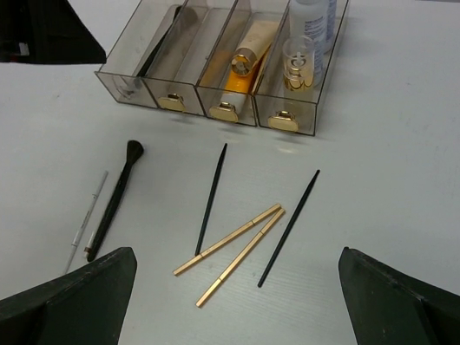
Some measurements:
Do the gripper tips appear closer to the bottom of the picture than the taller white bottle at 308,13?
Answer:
Yes.
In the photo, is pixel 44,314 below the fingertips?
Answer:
Yes.
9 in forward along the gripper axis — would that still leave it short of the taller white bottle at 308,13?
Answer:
Yes.
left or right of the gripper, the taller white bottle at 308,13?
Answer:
Right, as far as I can tell.
